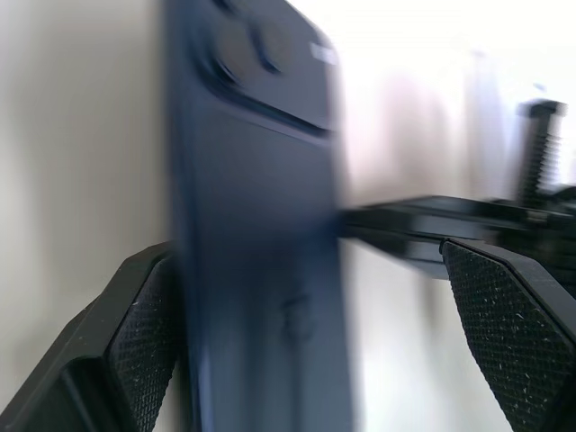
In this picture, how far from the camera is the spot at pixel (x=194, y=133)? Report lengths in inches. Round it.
About 3 inches.

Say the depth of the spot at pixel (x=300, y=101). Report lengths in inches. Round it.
About 5 inches.

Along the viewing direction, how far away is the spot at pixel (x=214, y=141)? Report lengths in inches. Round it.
About 4 inches.

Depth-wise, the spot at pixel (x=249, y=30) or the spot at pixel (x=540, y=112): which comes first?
The spot at pixel (x=249, y=30).

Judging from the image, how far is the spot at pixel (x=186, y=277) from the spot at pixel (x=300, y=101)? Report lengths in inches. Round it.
About 3 inches.

